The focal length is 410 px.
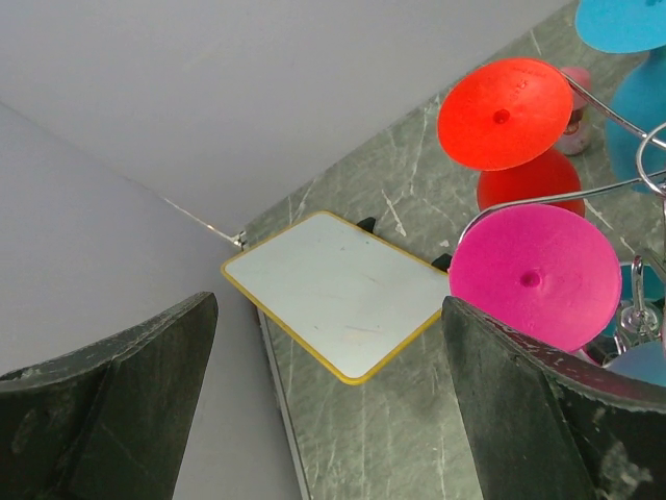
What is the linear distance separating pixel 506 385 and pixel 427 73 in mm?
690

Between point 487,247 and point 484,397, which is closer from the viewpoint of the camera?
point 484,397

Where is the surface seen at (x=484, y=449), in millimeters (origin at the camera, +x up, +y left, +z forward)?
(-53, -41, 109)

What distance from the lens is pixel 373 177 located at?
717 millimetres

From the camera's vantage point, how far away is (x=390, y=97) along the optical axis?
2.303 feet

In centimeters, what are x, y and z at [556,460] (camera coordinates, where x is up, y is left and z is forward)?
(-3.9, -4.2, 7.5)

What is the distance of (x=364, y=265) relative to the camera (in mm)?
581

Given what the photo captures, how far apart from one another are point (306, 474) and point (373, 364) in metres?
0.233

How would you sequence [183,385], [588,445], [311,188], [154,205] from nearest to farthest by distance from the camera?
[588,445]
[183,385]
[154,205]
[311,188]

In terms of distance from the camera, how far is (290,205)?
0.788 m

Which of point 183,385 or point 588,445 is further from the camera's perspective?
point 183,385

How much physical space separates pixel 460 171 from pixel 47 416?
0.640 meters

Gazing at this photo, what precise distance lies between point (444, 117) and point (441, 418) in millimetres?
387

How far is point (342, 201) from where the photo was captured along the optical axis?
2.386 feet

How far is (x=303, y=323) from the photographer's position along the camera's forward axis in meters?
0.503

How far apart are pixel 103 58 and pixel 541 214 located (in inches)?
21.93

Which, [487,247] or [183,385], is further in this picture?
[487,247]

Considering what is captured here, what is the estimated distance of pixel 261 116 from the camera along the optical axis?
0.654 meters

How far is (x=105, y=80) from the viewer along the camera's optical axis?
537 mm

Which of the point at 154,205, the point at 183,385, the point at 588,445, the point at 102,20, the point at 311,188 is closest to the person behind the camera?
the point at 588,445

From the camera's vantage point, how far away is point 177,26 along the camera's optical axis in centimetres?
51.6

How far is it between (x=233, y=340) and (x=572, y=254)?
554 millimetres

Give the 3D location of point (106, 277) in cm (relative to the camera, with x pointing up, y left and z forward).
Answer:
(-3.0, 27.8, 49.8)
